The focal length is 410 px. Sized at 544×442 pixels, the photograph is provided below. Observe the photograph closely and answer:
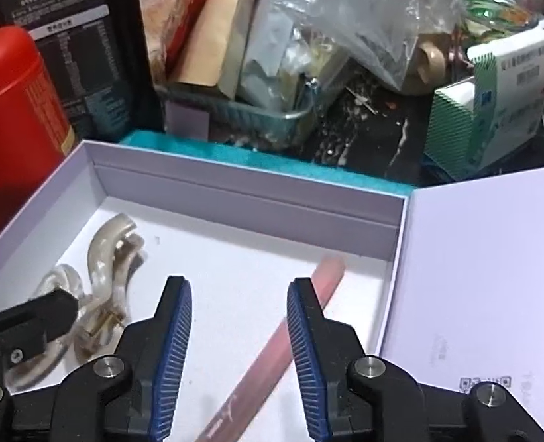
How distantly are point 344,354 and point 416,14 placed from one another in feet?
0.879

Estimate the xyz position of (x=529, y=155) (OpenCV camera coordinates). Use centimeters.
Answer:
(23.4, -5.3, 31.2)

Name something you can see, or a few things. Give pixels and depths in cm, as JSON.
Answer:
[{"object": "open white box", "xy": [247, 179], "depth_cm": 23.6}, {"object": "pink stick", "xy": [268, 357], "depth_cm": 20.2}, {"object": "green carton", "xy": [493, 107], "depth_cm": 24.6}]

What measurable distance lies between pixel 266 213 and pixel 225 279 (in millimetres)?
48

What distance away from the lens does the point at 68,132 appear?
0.848 ft

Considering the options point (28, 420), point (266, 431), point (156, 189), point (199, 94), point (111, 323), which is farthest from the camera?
point (199, 94)

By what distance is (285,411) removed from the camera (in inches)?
7.53

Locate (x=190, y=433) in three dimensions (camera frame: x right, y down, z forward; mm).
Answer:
(-39, 110, 186)

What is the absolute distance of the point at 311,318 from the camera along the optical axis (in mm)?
99

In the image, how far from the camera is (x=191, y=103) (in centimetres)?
32.8

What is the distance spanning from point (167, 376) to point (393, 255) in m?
0.180

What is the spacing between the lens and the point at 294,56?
0.941 ft

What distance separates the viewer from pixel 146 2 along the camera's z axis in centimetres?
37.2

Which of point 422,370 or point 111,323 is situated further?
point 111,323

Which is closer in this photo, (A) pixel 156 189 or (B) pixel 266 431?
(B) pixel 266 431

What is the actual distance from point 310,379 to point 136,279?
7.66 inches

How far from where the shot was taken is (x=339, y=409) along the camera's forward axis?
7.1 cm

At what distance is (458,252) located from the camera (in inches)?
6.37
